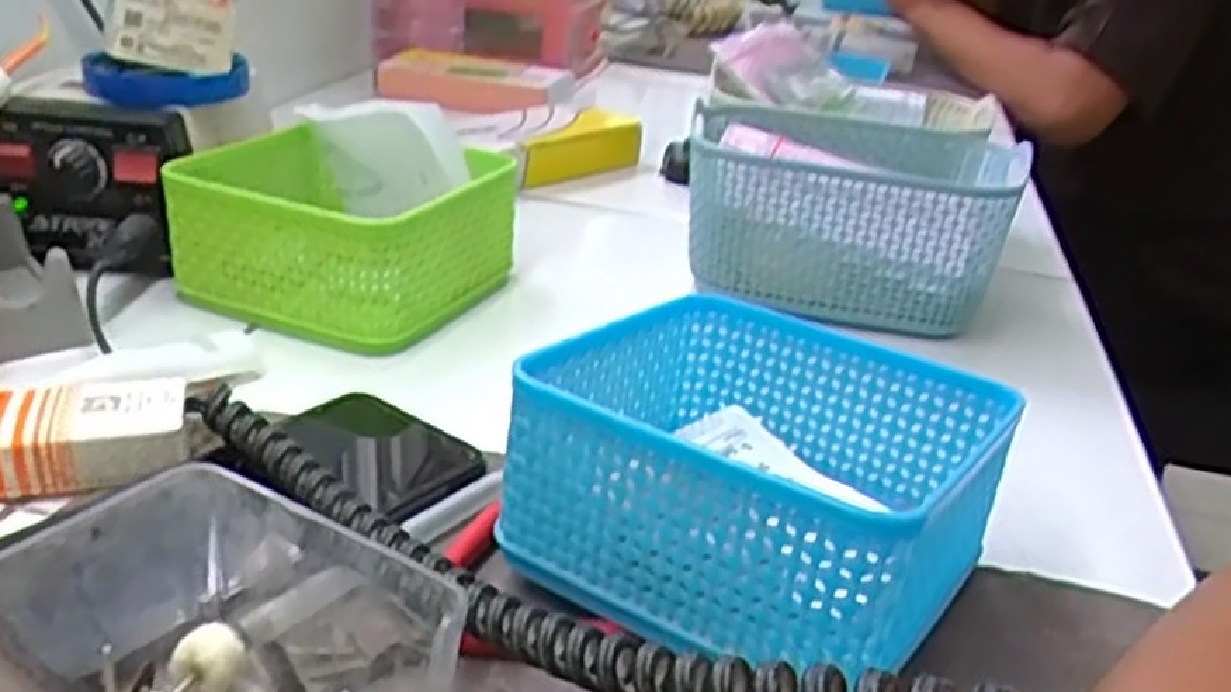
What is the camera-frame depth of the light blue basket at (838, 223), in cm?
59.4
